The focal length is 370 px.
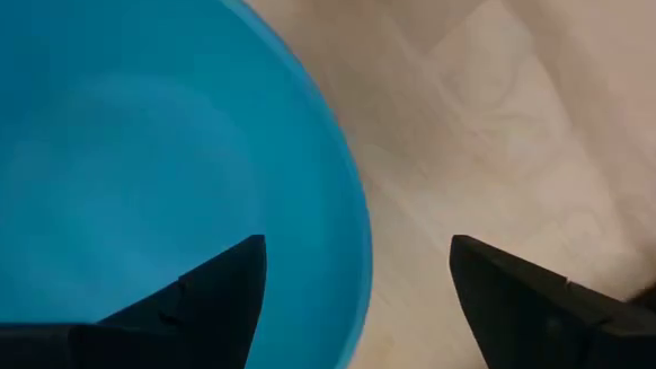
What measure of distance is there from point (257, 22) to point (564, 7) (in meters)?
0.104

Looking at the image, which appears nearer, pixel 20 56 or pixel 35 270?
pixel 20 56

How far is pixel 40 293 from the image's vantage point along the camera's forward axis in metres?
0.159

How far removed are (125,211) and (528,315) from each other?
14.6cm

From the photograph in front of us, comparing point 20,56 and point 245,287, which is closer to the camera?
point 245,287

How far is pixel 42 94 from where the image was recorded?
5.20 inches

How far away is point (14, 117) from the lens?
13.5 centimetres

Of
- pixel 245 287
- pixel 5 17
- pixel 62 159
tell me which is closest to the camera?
pixel 245 287

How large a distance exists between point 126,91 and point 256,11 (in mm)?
56

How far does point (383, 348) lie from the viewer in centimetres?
17.4

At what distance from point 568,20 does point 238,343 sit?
0.472 feet

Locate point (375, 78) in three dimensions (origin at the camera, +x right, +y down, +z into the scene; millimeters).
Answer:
(17, -38, 131)

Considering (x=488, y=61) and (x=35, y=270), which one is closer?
(x=488, y=61)

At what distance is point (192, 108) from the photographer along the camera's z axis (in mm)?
135

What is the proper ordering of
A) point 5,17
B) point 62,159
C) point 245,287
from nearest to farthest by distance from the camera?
1. point 245,287
2. point 5,17
3. point 62,159

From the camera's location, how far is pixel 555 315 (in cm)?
6.3

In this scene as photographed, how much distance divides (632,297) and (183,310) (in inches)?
7.56

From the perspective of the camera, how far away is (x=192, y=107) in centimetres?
13.4

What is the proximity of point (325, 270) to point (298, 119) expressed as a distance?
65 mm

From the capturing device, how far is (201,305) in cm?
6.5

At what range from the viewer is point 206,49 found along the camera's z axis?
0.126 m

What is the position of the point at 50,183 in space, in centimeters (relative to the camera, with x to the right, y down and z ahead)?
(-11.3, 0.0, 14.5)

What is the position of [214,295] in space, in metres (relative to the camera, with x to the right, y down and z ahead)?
(-0.022, 0.021, 0.069)
